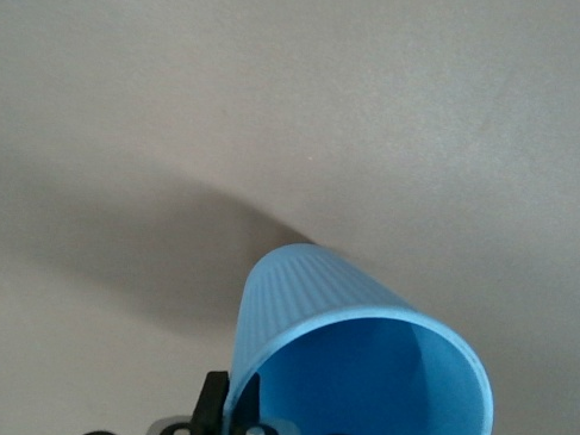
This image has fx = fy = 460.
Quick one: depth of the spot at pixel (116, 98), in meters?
0.203

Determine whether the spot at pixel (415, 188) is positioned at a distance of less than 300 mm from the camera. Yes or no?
yes

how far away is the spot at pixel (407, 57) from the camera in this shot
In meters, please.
0.216

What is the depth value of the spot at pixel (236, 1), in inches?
7.8

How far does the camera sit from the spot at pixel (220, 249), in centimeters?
23.1

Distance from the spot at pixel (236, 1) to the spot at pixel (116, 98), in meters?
0.067

